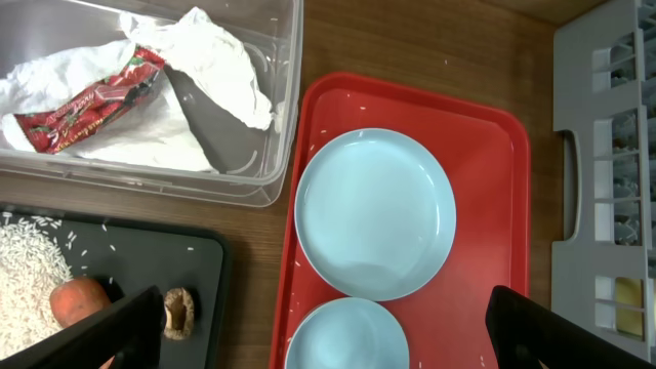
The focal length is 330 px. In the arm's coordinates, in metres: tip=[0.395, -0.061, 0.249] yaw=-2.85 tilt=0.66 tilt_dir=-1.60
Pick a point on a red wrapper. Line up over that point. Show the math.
Red wrapper: at (88, 103)
Where the gripper would land: (267, 257)
Error right in the picture ≈ -0.160 m
Error up in the picture ≈ 0.132 m
Picture right, in the arm's axes = (cos(yaw), sin(yaw)) = (cos(-2.85), sin(-2.85)) = (-0.958, -0.287)
Picture up, in the arm's axes = (-sin(yaw), cos(yaw)) = (0.287, -0.958)
Move = error right × picture right + error up × picture up = -0.160 × (-0.958, -0.287) + 0.132 × (0.287, -0.958) = (0.191, -0.081) m
Target = tip + move = (0.395, -0.061) + (0.191, -0.081) = (0.586, -0.142) m
Length of the move = √(0.191² + (-0.081)²) = 0.207 m
Lined up before the move (within 0.02 m)? 0.207 ≥ 0.02, so no
